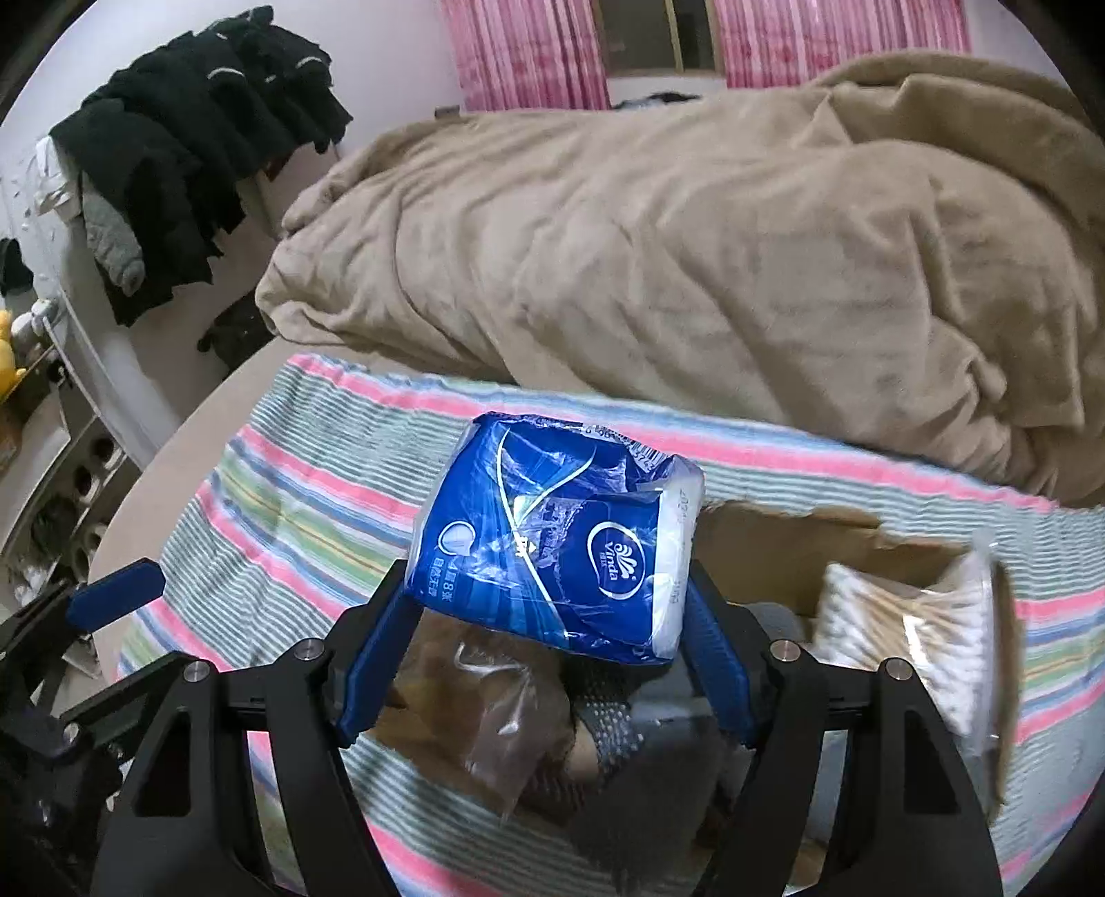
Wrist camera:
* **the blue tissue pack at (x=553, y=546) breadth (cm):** 7
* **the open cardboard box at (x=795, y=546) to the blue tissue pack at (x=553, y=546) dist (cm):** 11
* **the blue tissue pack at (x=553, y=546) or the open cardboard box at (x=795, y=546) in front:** blue tissue pack
